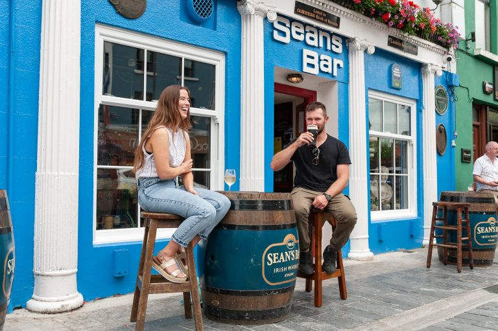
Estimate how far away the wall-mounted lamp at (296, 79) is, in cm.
622.3
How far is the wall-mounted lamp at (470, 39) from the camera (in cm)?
906.2
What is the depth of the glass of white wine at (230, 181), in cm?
361.7
